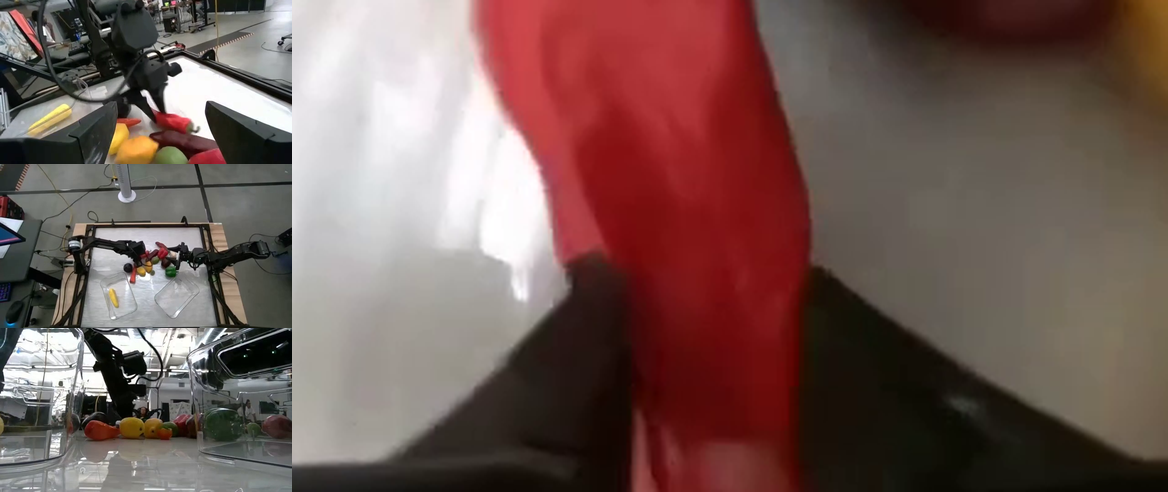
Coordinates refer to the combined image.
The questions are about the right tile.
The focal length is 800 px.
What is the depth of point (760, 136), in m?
0.096
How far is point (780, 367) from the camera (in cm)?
9.5
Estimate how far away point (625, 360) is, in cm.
8.3
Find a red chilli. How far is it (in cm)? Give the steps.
Location: (645, 185)
Endpoints: (549, 202), (791, 136)
Size in pixels = sqrt((791 - 549)**2 + (202 - 136)**2) = 251 px
True size ~ 3.2 cm
Depth = focal length * true size / size in pixels = 800 * 3.2 / 251 = 10.2 cm
